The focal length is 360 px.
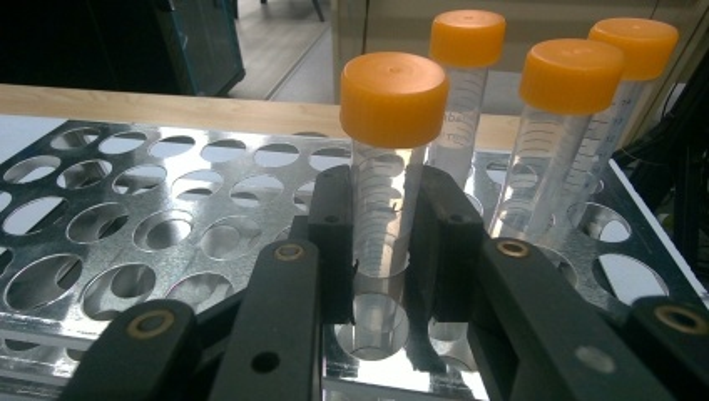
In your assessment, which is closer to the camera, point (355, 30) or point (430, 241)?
point (430, 241)

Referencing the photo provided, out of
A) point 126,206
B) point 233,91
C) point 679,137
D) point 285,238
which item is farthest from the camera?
point 233,91

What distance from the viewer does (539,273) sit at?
66mm

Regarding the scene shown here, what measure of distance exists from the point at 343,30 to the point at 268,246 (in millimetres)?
1429

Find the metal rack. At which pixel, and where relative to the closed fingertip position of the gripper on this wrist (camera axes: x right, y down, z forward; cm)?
(126, 218), offset (-8.8, 0.0, 1.3)

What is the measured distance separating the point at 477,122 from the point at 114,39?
1416 millimetres

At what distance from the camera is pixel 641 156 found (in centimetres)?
110.0

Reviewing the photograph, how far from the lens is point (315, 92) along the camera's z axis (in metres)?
2.009

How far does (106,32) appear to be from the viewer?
114.0 cm

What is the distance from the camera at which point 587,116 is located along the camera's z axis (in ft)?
0.283

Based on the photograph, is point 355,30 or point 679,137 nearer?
point 679,137

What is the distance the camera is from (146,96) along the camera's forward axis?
0.414 meters

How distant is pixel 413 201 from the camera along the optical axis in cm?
7.8

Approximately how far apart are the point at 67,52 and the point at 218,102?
1.111 metres

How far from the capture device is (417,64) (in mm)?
64

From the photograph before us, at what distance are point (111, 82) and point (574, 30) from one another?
5.101 feet

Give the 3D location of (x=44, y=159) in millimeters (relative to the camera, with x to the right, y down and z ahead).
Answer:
(-128, -17, 149)

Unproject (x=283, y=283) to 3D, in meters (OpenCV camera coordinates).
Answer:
(-0.012, 0.014, 0.062)
